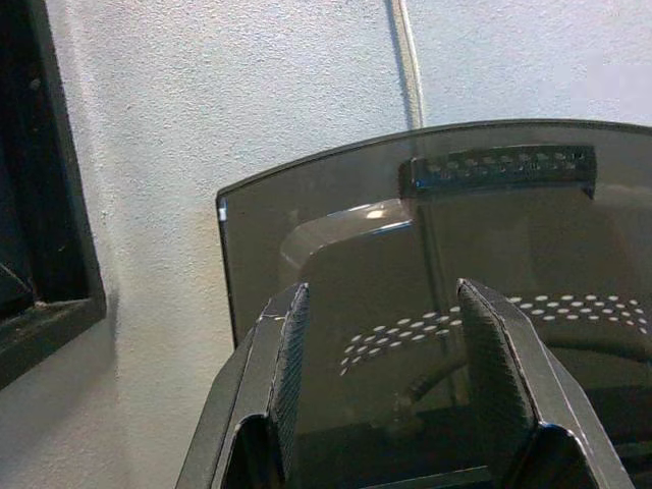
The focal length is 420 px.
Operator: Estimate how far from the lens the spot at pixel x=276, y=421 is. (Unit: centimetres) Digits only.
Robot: 7.3
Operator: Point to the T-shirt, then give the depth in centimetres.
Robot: no T-shirt in this image
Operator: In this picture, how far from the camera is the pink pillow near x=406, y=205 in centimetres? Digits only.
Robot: no pink pillow in this image
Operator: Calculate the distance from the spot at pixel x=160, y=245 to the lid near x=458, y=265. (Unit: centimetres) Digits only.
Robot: 31.3
